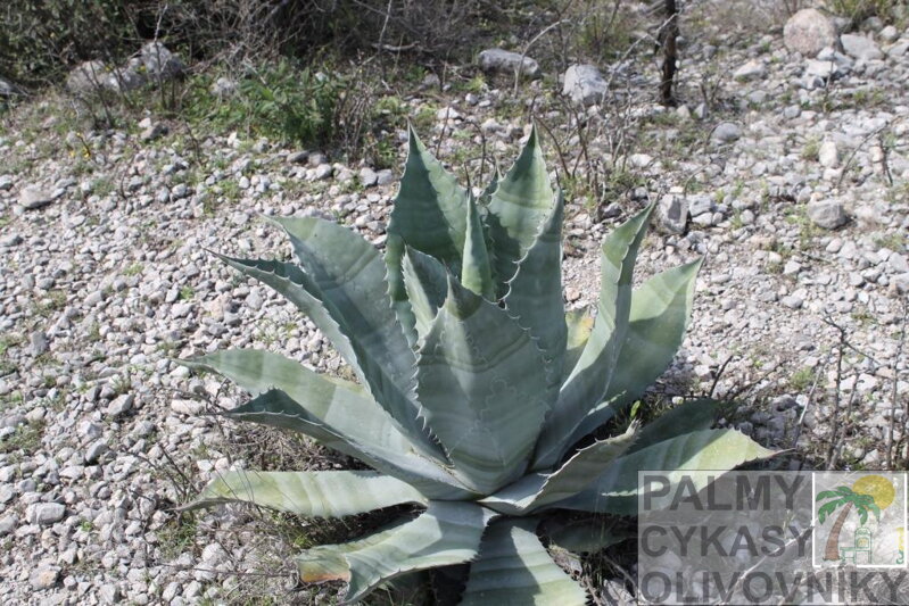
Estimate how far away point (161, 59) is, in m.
4.61
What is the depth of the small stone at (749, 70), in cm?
434.0
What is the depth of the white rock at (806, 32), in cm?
443.0
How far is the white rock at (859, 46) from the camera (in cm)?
435.9
